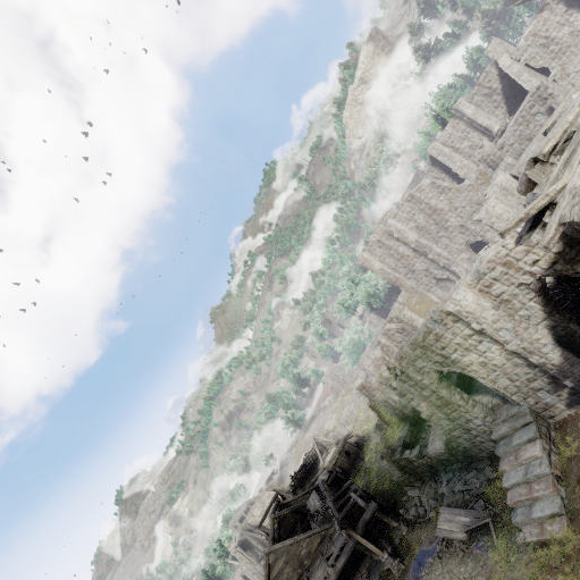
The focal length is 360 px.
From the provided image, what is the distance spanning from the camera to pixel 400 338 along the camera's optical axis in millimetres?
31183

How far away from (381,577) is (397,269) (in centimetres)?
2749

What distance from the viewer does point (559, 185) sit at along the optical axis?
19.2 feet

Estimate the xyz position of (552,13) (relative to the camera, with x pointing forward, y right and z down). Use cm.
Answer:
(2849, 1939, -2020)

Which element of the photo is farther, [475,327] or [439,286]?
[439,286]

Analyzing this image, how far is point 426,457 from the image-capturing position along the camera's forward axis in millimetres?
22274

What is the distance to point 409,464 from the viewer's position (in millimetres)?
23548

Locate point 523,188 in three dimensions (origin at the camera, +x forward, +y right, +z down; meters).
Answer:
(8.47, 5.34, -2.25)

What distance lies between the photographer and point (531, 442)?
52.1 ft

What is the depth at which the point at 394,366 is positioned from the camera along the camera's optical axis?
100ft

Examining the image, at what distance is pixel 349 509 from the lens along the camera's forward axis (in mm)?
25776

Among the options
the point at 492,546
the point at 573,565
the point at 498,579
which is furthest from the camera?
the point at 492,546

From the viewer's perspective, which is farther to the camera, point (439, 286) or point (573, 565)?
point (439, 286)

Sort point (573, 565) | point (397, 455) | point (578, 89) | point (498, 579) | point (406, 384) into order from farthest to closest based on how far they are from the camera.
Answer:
point (397, 455) > point (406, 384) > point (498, 579) > point (573, 565) > point (578, 89)

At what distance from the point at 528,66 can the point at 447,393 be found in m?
28.6

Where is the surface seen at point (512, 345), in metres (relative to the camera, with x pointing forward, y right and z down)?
(15.21, 9.47, 2.41)

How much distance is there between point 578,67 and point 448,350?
88.4 ft

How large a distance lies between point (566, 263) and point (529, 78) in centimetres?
2210

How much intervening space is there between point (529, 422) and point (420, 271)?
76.6 ft

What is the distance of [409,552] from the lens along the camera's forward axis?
21039mm

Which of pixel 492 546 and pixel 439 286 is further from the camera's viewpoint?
pixel 439 286

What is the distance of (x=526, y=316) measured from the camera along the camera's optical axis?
14.7 m

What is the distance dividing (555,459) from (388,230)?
25.6 metres
